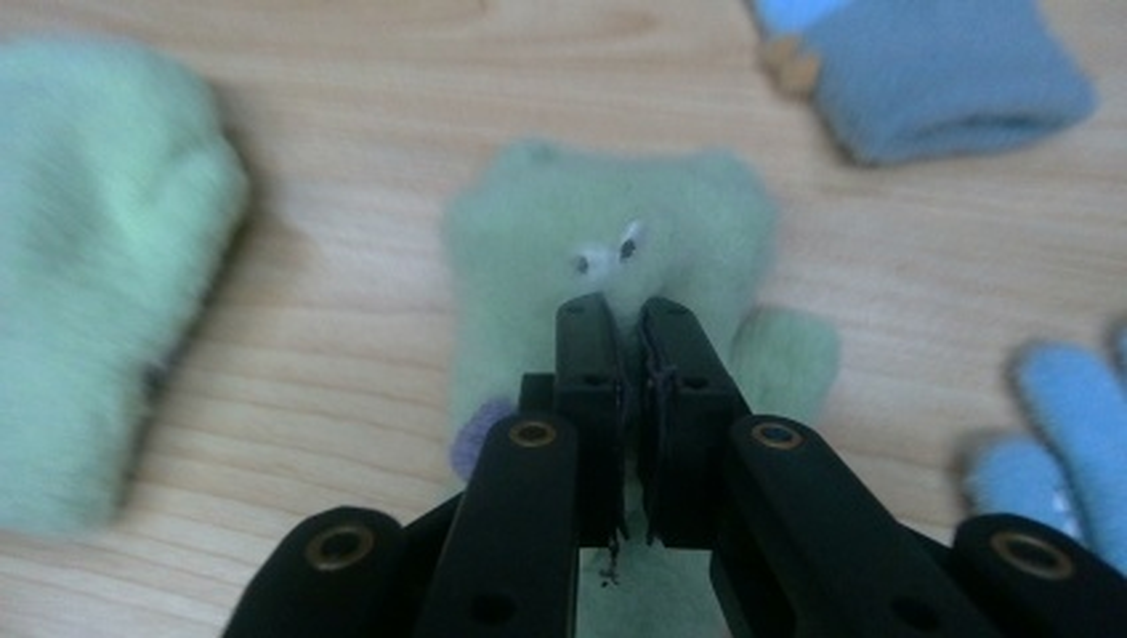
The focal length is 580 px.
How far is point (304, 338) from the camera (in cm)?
13.8
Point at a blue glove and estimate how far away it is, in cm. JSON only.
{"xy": [1051, 479], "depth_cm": 11.3}
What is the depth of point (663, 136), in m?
0.15
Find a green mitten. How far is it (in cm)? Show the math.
Location: (123, 182)
Opposite edges: (123, 43), (123, 479)
Size in pixels = 479 − 43 = 436 px
True size ≈ 10.1 cm
Depth = focal length × true size ÷ size in pixels = 580 × 10.1 ÷ 436 = 13.4 cm
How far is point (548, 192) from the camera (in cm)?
10.2
